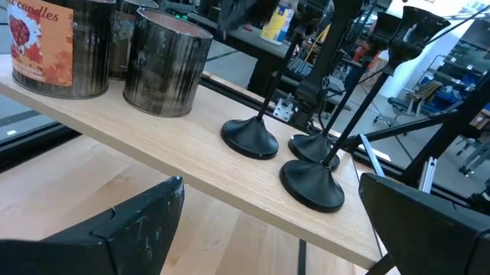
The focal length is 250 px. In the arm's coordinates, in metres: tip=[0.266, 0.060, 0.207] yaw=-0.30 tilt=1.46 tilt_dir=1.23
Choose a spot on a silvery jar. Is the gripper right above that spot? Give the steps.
Silvery jar: at (165, 65)
Spot straight below the gripper: (223, 273)
Error right in the picture: about -0.089 m
Error up in the picture: about 0.147 m
Picture right, in the arm's axes = (cos(yaw), sin(yaw)) = (cos(-0.30), sin(-0.30)) = (0.955, -0.296)
Picture up, in the arm's axes = (-sin(yaw), cos(yaw)) = (0.296, 0.955)
Move = error right * picture right + error up * picture up = -0.089 * (0.955, -0.296) + 0.147 * (0.296, 0.955) = (-0.041, 0.167) m
Goal = tip + move = (0.266, 0.060) + (-0.041, 0.167) = (0.225, 0.227) m
Distance to move = sqrt((-0.041)^2 + 0.167^2) = 0.172 m
Lined up (within 0.02 m)? 0.172 >= 0.02, so no
